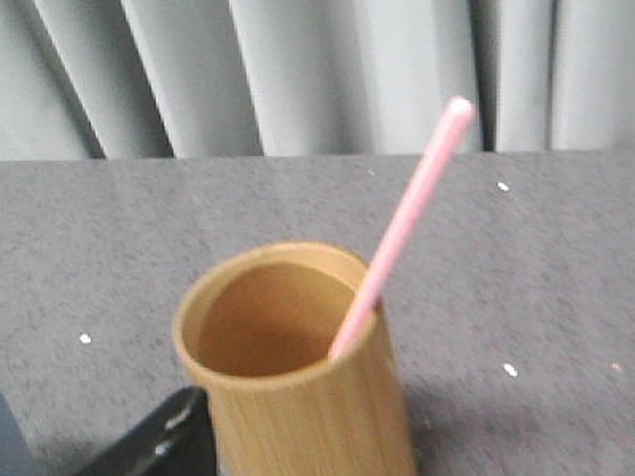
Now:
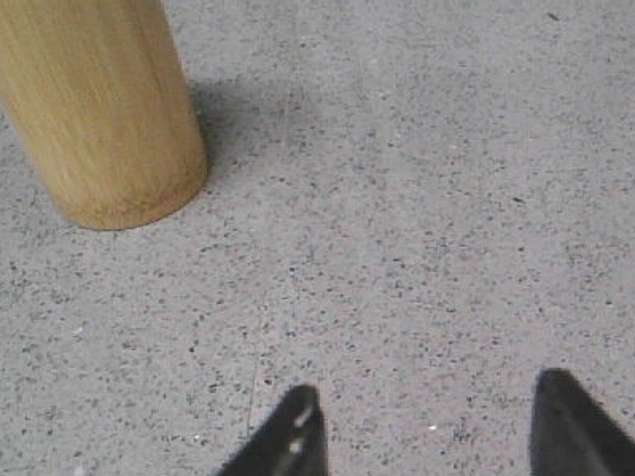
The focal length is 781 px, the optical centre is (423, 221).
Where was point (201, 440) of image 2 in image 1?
out of view
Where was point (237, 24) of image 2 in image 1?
[466, 305]
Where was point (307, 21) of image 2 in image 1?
[541, 306]
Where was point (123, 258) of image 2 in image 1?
out of view
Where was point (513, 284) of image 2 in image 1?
out of view
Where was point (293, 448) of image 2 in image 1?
on the gripper
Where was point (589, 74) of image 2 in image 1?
out of view
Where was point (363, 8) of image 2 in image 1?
[602, 293]
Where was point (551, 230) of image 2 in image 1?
out of view
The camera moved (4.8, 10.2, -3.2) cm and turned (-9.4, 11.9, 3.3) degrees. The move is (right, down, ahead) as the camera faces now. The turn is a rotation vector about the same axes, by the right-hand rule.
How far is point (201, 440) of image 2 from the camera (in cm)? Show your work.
In image 1: out of view, so can't triangulate
Depth by eye ~ 30.4 cm
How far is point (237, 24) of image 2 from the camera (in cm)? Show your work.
In image 1: (466, 305)
Lens distortion: small
With the camera's turn undone = (466, 305) rotated by (9.4, -11.9, -3.3) degrees = (304, 178)
Disparity in y = 178 - 24 = 154 px
Pixels from centre = 178 - 221 = -43 px
Depth = (focal length * move down - pixels from centre * move ahead) / disparity = (781 * 10.2 - (-43) * (-3.2)) / 154 = (7966.2 - 137.6) / 154 = 7828.6 / 154 = 50.8 cm
